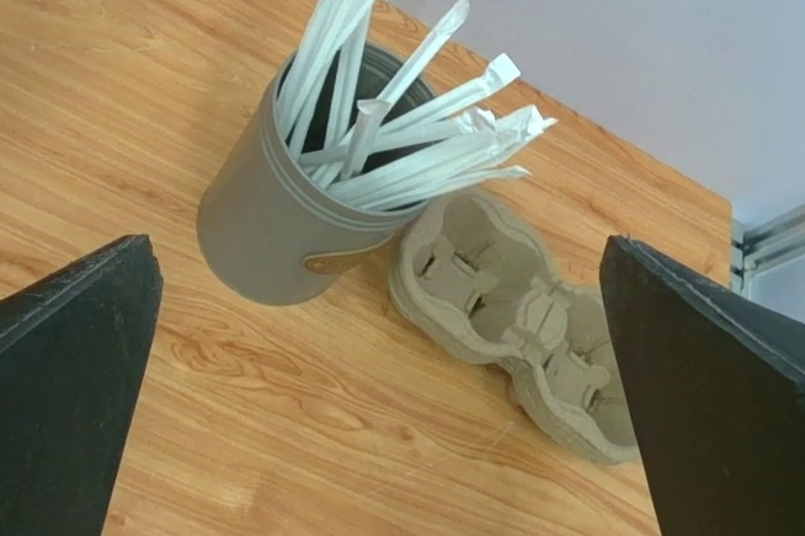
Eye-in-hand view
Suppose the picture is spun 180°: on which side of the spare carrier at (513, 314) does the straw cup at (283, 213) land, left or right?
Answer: Right.
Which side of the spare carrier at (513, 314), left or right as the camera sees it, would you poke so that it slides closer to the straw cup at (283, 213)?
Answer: Right.
